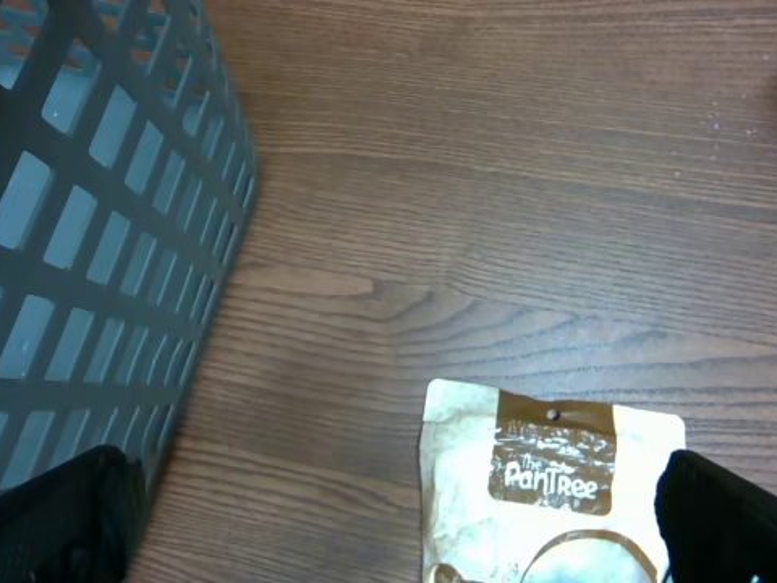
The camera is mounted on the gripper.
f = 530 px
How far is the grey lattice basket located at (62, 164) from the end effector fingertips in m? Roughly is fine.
approximately 0.14 metres
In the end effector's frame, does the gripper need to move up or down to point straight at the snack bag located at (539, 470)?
down
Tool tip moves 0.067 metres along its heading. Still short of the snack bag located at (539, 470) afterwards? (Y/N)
Y
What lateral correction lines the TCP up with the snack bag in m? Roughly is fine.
0.09 metres to the right
